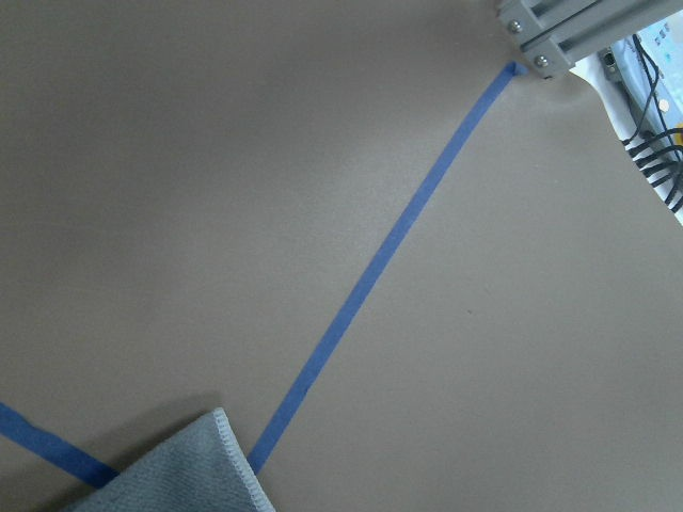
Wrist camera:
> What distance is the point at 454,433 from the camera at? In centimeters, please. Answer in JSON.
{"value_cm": 31.2}
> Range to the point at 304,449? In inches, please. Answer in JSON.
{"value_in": 10.5}
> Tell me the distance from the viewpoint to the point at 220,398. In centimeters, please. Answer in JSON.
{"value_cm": 24.8}
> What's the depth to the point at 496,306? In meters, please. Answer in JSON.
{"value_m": 0.337}
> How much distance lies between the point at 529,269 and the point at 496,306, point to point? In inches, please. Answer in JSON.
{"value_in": 1.7}
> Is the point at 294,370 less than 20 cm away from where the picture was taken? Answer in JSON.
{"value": false}
